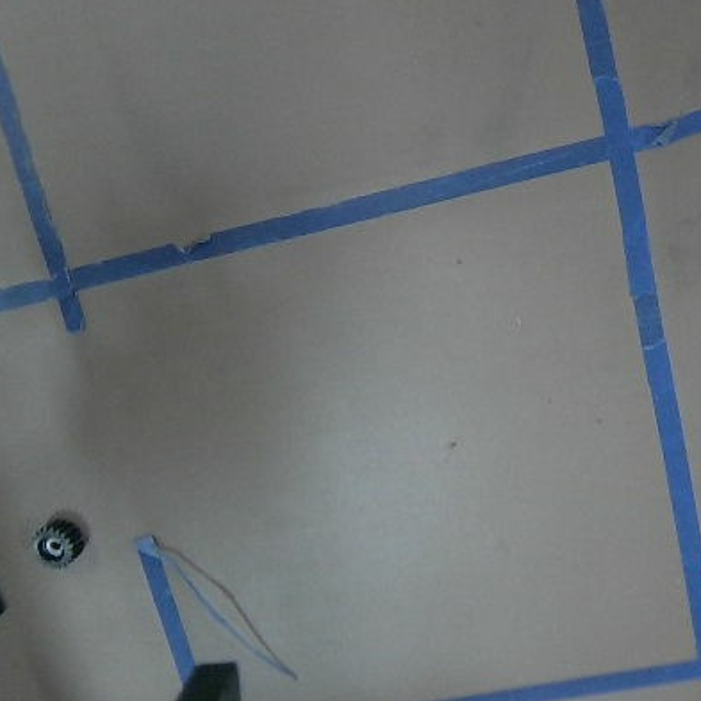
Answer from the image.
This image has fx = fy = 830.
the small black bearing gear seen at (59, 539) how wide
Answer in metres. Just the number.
0.025
